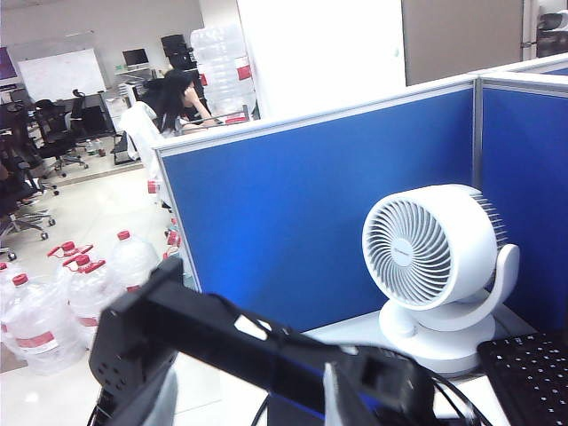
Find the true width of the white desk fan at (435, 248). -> About 0.21 meters across.
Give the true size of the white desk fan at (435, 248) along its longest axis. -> Approximately 0.31 meters.
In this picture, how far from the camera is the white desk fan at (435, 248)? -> Close to 0.62 meters.
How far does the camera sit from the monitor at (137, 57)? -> Roughly 5.35 meters.
